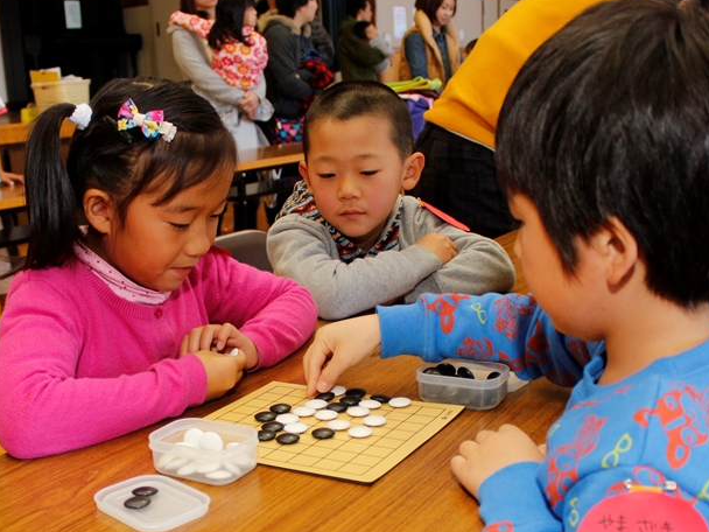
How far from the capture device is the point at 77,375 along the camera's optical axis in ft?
4.15

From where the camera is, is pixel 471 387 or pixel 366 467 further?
pixel 471 387

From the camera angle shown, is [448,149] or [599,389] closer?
[599,389]

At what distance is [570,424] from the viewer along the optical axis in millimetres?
728

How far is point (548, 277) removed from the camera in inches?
30.1

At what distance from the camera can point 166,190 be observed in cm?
125

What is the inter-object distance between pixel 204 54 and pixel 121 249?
14.0 ft

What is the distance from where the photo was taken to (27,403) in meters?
1.00

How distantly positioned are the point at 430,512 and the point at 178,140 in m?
0.73

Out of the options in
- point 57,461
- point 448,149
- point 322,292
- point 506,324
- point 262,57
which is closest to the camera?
point 57,461

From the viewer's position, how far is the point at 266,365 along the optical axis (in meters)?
1.29

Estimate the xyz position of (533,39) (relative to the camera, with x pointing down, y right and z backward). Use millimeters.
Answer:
(-637, 503, -2272)

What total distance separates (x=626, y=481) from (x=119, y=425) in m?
0.64

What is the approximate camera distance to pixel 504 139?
76 centimetres

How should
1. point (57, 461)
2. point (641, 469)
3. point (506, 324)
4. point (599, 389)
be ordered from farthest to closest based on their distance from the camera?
1. point (506, 324)
2. point (57, 461)
3. point (599, 389)
4. point (641, 469)

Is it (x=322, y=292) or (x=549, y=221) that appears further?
(x=322, y=292)

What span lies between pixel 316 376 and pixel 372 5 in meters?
8.60

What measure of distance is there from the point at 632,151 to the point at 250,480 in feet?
1.70

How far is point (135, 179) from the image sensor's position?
4.09 ft

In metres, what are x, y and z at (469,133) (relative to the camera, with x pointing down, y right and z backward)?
(-0.39, 0.34, -2.38)

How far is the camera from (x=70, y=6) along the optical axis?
860cm

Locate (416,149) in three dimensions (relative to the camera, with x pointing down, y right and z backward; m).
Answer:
(-0.37, 0.20, -2.58)

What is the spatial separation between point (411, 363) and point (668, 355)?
538 mm
